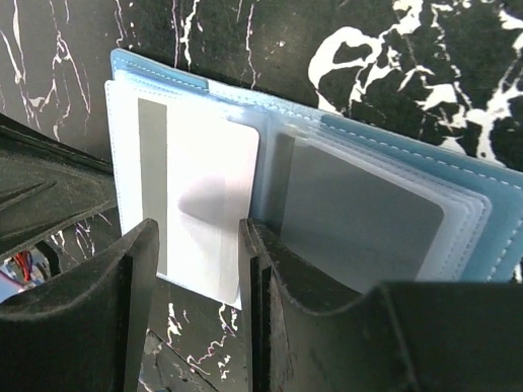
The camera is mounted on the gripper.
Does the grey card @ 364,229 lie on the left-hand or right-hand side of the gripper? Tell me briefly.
In the photo, the grey card @ 364,229 is found to the right of the gripper.
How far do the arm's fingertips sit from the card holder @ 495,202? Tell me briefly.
Measured from the fingertips, the card holder @ 495,202 is 9.3 cm away.
